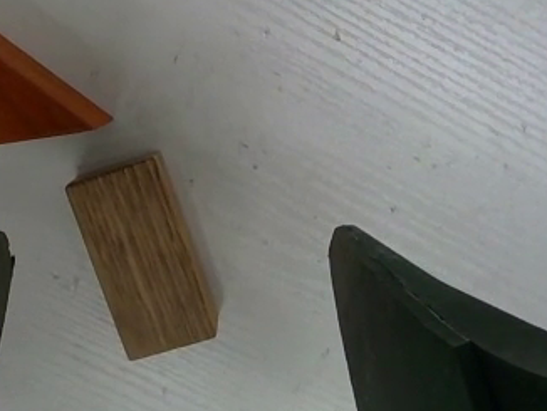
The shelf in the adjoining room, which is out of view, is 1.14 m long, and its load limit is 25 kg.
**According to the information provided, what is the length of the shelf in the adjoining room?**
1.14 m

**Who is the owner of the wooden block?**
The photo cannot show that.

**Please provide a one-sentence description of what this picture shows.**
A rectangular wooden block rests on a pale, textured surface, with a pointed orange object at the left edge and dark gripper fingers at the sides of the view.

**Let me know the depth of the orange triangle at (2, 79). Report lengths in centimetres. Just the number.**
17.0

